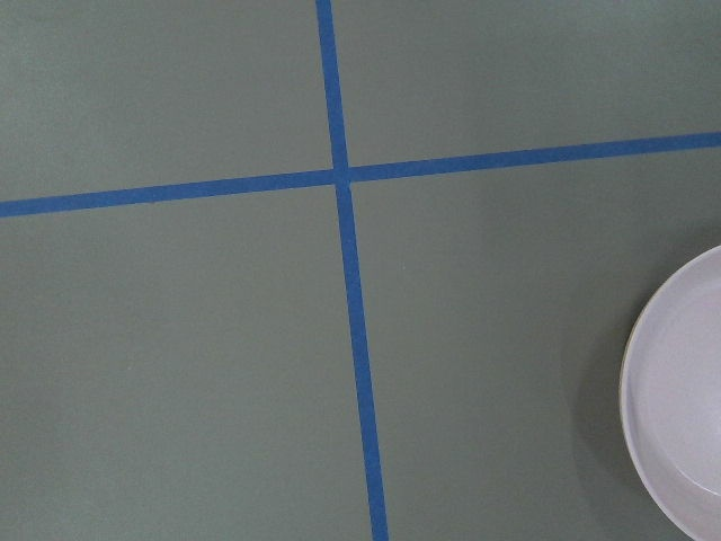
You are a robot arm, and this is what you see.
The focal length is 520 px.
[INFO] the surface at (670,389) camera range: 33.7 centimeters
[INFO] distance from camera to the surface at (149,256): 34.1 centimeters
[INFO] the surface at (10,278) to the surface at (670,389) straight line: 43.4 centimeters
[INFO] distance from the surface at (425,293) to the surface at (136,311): 18.8 centimeters
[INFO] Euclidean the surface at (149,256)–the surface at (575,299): 28.1 centimeters
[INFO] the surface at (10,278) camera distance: 33.8 centimeters
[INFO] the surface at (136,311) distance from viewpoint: 33.9 centimeters
